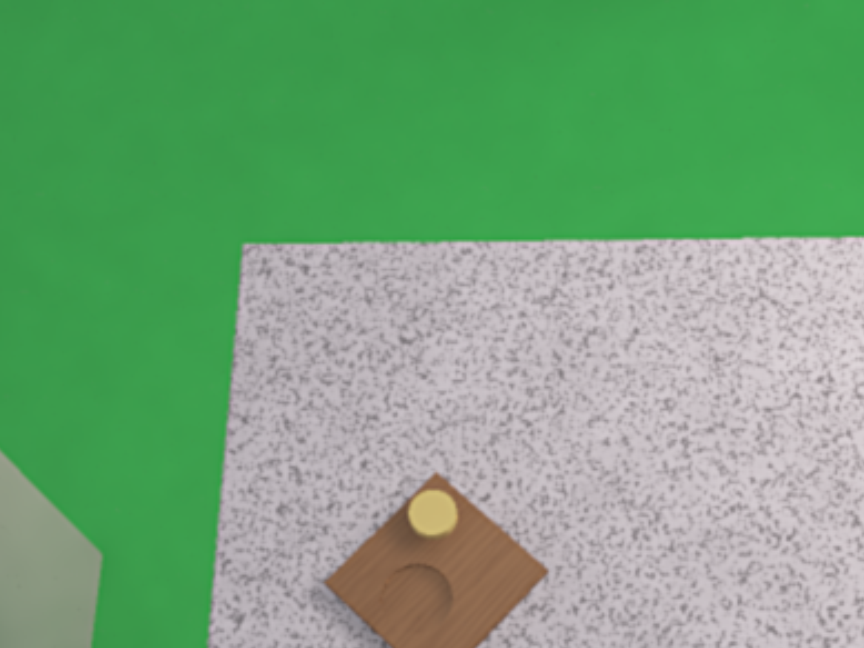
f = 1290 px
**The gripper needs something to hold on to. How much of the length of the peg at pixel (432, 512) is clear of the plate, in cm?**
1.1 cm.

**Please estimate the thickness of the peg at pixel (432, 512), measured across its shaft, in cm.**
3.2 cm.

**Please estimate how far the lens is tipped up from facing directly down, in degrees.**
28 deg.

